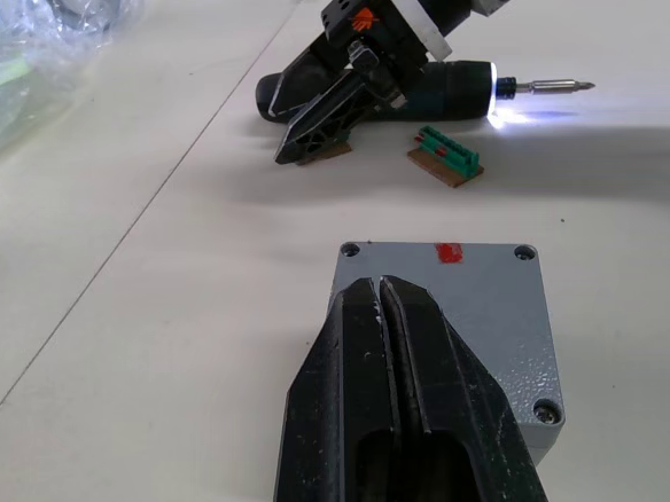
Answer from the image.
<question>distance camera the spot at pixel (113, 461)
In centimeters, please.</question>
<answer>From the viewpoint of this photo, the spot at pixel (113, 461) is 18.4 cm away.</answer>
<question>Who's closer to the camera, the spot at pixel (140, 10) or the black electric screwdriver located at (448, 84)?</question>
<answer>Out of the spot at pixel (140, 10) and the black electric screwdriver located at (448, 84), closest to the camera is the black electric screwdriver located at (448, 84).</answer>
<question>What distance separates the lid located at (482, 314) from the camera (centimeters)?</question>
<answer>The lid located at (482, 314) is at a depth of 15.4 cm.</answer>
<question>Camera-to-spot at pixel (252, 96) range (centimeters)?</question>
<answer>From where the picture was taken, the spot at pixel (252, 96) is about 37.5 cm away.</answer>
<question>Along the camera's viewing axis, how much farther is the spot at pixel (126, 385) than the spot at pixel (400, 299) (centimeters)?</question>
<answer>The spot at pixel (126, 385) is farther from the camera than the spot at pixel (400, 299) by 13.0 cm.</answer>
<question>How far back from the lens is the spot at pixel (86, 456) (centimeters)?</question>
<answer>The photo places the spot at pixel (86, 456) at a depth of 18.7 cm.</answer>
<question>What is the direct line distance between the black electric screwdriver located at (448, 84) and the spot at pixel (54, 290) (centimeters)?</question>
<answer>As the crow flies, the black electric screwdriver located at (448, 84) to the spot at pixel (54, 290) is 28.3 cm.</answer>
